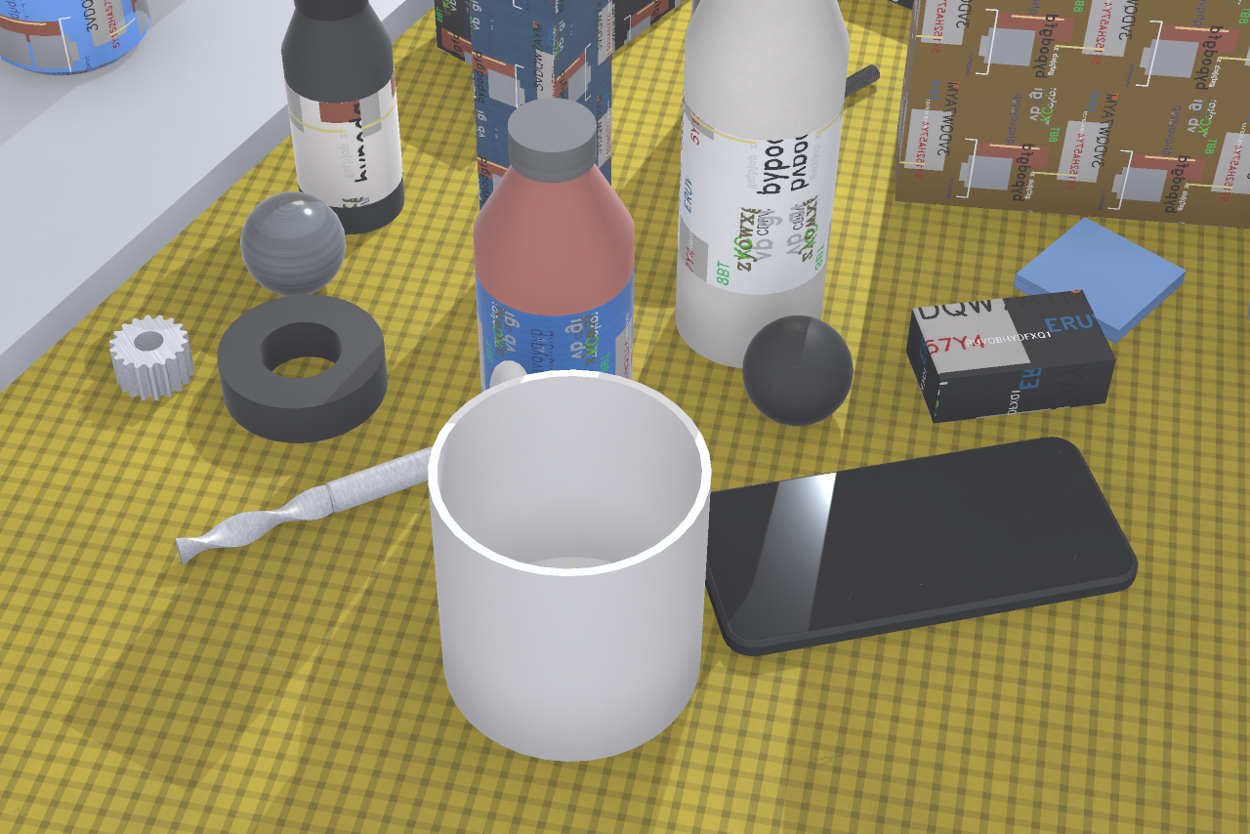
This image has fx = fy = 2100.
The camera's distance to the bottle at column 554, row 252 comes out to 71 centimeters.
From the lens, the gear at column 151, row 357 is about 82 centimeters away.
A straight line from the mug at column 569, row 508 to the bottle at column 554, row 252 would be 9 centimeters long.
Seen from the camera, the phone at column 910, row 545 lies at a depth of 77 centimeters.
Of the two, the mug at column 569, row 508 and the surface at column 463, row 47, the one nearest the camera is the mug at column 569, row 508.
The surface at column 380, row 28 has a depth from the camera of 85 centimeters.
